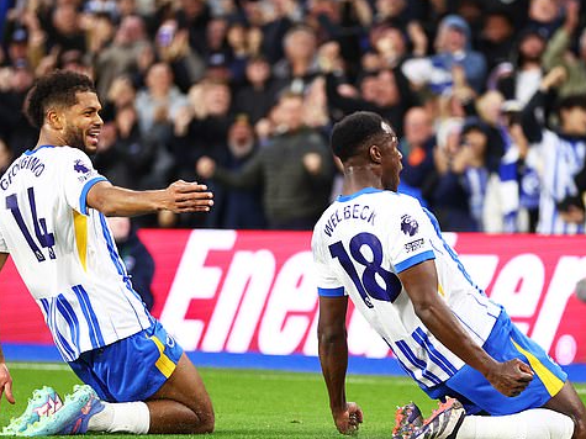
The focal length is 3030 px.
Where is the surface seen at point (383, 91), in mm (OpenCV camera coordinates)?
(1036, -1469, 34881)

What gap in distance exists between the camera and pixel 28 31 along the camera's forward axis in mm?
45067

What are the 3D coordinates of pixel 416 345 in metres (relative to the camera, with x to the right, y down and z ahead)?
(0.69, 0.70, 16.86)

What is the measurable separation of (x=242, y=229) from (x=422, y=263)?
64.2ft

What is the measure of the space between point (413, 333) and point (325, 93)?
19.3 meters

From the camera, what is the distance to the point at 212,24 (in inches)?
1582

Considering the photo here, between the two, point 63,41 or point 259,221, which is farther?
point 63,41

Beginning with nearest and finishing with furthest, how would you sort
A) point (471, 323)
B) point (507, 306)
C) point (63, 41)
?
point (471, 323), point (507, 306), point (63, 41)

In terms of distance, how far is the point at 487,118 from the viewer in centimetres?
3435

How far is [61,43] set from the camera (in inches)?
1723

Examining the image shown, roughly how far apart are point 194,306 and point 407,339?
14532 mm

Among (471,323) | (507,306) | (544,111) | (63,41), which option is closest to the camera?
(471,323)

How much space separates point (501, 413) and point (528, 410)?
6.9 inches

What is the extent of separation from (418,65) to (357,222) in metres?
19.8

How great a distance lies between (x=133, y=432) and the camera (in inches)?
697

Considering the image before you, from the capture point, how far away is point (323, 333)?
17764mm

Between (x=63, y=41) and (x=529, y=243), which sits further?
(x=63, y=41)

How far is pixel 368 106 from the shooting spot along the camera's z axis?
115 ft

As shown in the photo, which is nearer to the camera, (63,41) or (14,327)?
(14,327)

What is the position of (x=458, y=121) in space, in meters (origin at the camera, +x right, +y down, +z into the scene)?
(1.86, -1.10, 34.16)

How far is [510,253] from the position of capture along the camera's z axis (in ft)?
95.9

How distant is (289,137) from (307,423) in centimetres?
1417

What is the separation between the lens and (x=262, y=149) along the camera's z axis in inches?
1378
